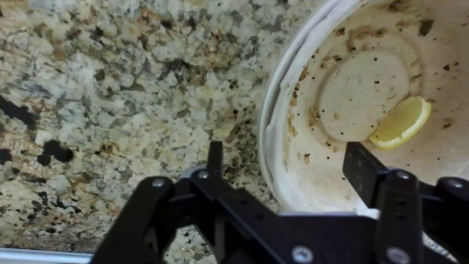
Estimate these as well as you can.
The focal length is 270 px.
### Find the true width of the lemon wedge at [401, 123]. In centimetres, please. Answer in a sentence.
That'd be about 2.6 centimetres.

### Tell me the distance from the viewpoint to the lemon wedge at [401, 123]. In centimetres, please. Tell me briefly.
Approximately 23.2 centimetres.

